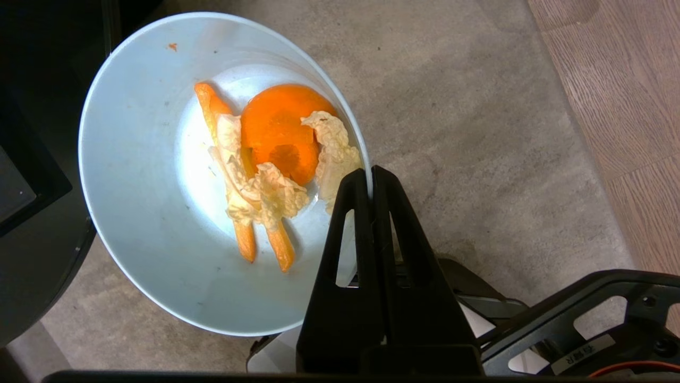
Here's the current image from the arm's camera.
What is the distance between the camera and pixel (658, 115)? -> 0.65 meters.
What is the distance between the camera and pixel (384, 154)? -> 0.74 meters.
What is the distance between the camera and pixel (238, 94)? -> 0.16 meters.
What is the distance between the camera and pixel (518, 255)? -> 0.74 meters.
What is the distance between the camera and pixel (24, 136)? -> 0.34 meters.
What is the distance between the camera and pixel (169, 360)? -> 0.95 meters.
